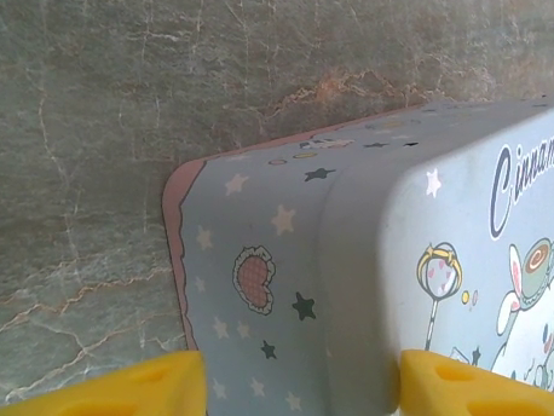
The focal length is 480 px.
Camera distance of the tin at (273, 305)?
4.0 inches
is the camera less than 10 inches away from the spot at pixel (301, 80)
Yes
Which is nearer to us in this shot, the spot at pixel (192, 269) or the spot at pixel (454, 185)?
The spot at pixel (454, 185)
